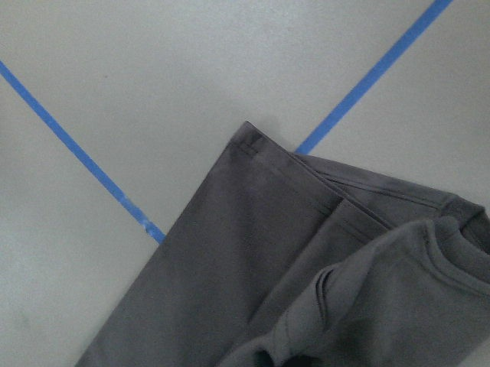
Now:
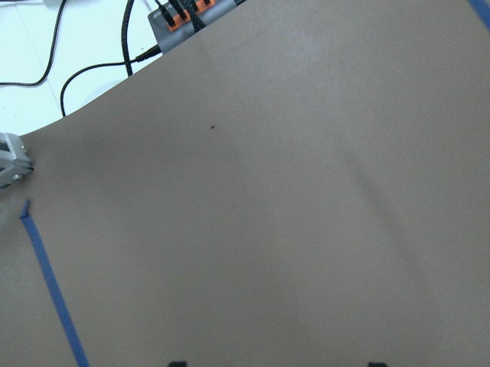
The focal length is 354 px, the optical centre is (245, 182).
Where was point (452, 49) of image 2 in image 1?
out of view
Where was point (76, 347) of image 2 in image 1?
[40, 114]
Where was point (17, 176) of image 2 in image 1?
out of view
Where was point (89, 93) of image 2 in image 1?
out of view
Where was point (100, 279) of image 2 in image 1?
[41, 54]
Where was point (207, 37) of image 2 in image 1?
out of view
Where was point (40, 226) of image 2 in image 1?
out of view
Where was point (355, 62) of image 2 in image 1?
out of view
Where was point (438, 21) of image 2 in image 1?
out of view
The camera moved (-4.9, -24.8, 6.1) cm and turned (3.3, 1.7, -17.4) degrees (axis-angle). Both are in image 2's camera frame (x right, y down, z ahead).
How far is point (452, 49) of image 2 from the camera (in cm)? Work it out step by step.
In image 1: out of view, so can't triangulate
Depth ≈ 26.0 cm
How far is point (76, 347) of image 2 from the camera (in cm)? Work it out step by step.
In image 1: (40, 114)
Lens distortion: small
With the camera's turn undone = (40, 114) rotated by (-3.3, -1.7, 17.4) degrees = (56, 74)
Disparity in y = 74 - 347 = -273 px
Pixels from centre = 74 - 182 = -108 px
Depth = (focal length · move down - pixels from centre · move ahead) / disparity = (354 · (-24.8) - (-108) · 6.1) / (-273) = (-8779.2 - (-658.8)) / (-273) = -8120.4 / (-273) = 29.7 cm
